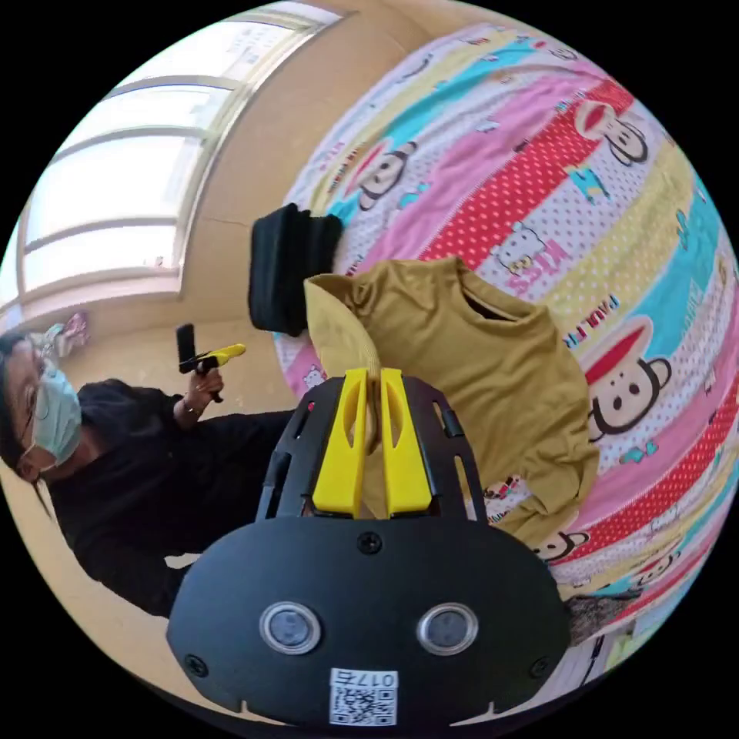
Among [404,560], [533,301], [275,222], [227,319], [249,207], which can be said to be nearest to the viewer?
[404,560]

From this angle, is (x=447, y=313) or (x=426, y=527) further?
(x=447, y=313)

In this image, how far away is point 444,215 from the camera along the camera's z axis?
11.46 inches

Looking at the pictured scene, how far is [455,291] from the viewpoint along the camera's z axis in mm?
291

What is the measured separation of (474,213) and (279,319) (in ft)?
1.570

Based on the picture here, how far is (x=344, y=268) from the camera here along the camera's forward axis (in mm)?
454

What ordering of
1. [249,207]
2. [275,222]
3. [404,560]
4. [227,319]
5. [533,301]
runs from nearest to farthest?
[404,560] < [533,301] < [275,222] < [249,207] < [227,319]

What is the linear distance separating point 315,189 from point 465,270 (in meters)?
0.494

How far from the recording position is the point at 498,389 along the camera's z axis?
279 mm

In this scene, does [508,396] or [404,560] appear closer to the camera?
[404,560]

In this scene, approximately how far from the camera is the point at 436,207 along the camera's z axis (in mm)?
295

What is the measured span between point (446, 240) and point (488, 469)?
39.0 centimetres

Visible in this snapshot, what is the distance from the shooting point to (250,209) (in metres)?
0.773

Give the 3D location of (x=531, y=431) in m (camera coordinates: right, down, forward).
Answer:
(0.245, 0.081, 0.263)

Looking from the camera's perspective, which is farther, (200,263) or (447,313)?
(200,263)

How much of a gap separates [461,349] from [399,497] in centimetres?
28.5

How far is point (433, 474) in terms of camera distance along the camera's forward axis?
0.066 metres

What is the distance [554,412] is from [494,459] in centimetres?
12.3

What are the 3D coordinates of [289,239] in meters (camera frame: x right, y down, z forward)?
(-0.190, -0.330, 0.431)

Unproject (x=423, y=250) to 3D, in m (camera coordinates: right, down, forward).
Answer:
(0.095, -0.223, 0.333)

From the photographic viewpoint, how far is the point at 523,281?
24.3 centimetres

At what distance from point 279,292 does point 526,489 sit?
0.660 meters

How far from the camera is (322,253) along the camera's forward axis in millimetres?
451
